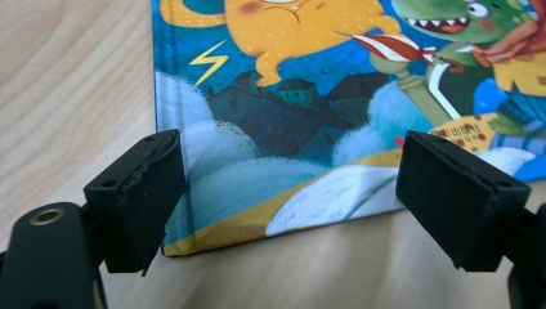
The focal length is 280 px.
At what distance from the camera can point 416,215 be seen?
0.086m

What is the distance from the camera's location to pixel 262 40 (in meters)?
0.129

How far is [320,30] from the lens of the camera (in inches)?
5.29

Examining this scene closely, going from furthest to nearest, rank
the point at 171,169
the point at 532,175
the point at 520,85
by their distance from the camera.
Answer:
1. the point at 520,85
2. the point at 532,175
3. the point at 171,169

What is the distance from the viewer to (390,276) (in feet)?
0.319

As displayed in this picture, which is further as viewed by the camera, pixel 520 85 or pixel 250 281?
pixel 520 85

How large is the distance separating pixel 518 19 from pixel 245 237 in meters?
0.181

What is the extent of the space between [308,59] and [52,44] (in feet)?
0.402

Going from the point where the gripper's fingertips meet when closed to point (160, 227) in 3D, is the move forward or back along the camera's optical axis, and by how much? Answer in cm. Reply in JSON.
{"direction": "back", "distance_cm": 3.0}

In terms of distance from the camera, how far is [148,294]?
0.091 metres

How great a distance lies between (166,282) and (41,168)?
0.067 m

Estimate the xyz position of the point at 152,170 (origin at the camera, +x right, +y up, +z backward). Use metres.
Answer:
(-0.032, -0.004, -0.074)

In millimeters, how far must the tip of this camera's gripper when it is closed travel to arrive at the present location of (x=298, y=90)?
25

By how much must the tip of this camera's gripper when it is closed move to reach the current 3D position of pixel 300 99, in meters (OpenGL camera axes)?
(0.007, 0.018, -0.007)

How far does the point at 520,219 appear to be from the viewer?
0.061 metres

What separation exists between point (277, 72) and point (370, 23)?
0.059 meters

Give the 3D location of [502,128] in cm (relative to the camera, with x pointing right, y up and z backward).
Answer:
(9.5, 1.1, -11.4)

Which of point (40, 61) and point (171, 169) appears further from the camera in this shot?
point (40, 61)

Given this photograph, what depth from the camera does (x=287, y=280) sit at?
0.311 feet

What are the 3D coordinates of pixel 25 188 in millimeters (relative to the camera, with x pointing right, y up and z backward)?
(-92, -13, -103)

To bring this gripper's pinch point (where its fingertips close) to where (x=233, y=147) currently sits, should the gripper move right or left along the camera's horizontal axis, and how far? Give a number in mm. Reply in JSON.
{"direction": "left", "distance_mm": 19}

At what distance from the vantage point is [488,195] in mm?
61

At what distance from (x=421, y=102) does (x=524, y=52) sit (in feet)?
0.229

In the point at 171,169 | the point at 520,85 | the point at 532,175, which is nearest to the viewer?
the point at 171,169

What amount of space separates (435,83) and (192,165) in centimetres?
11.1

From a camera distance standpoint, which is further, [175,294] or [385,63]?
[385,63]

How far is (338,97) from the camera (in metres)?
0.117
